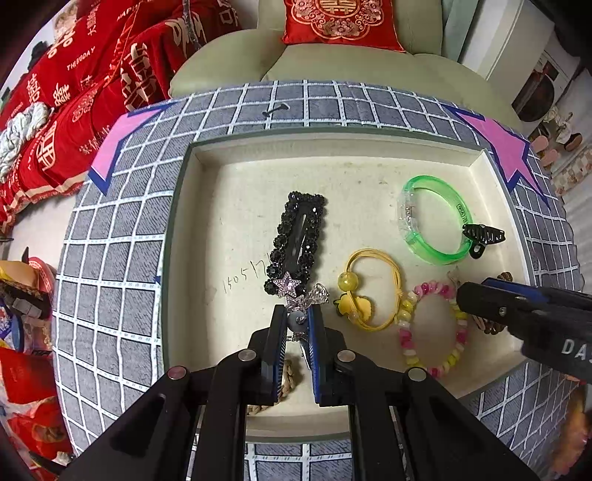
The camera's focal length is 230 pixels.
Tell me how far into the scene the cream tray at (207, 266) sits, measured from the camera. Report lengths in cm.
15.9 cm
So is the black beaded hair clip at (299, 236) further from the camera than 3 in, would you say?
yes
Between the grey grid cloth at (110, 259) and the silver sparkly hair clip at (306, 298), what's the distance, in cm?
18.8 cm
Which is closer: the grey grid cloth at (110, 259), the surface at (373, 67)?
the grey grid cloth at (110, 259)
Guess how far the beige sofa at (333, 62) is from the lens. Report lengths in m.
0.435 m
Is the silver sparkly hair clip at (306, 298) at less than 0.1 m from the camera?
no
